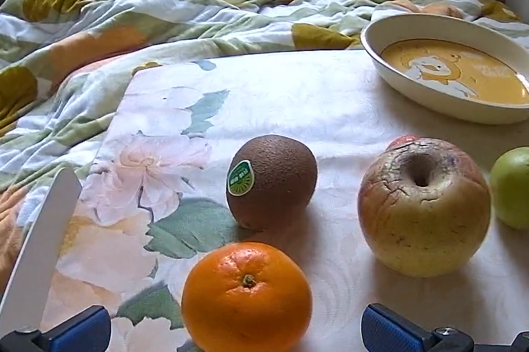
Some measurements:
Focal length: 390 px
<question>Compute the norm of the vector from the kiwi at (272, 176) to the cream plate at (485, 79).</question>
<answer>From the kiwi at (272, 176) to the cream plate at (485, 79) it is 27.1 cm.</answer>
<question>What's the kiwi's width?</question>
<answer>The kiwi is approximately 4.8 cm in width.</answer>
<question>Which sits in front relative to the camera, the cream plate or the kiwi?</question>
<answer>Of the cream plate and the kiwi, the lower depth value goes to the kiwi.</answer>
